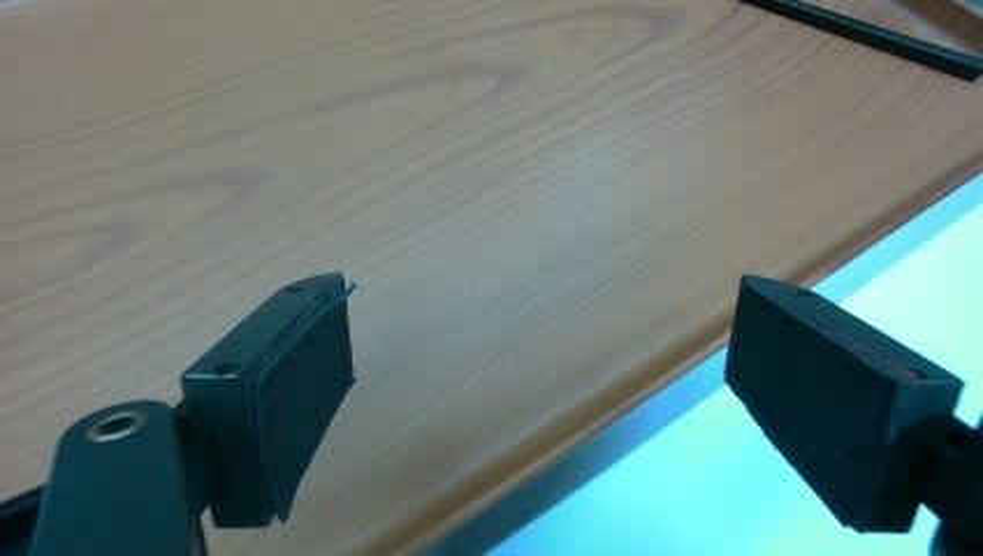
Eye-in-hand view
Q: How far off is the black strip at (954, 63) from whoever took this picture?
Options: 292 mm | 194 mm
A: 194 mm
